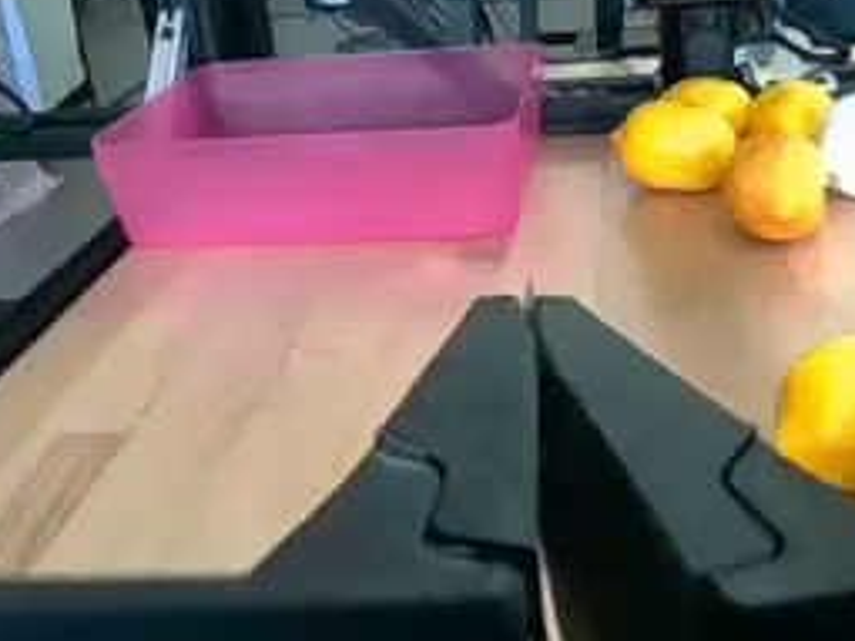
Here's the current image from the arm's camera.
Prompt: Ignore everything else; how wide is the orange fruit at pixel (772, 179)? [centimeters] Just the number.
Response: 5

